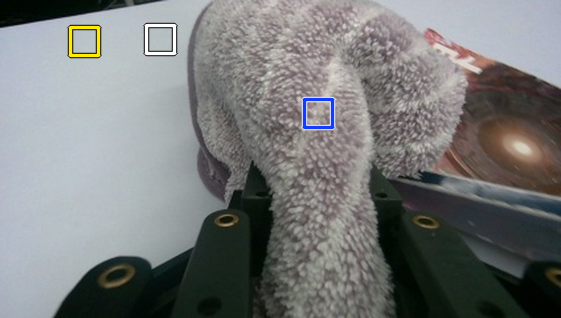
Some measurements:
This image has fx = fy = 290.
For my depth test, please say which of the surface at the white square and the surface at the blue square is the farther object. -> The surface at the white square, I'd say.
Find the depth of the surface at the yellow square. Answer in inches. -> 8.9 in or so.
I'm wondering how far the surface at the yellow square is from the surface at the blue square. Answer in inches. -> About 9.4 in.
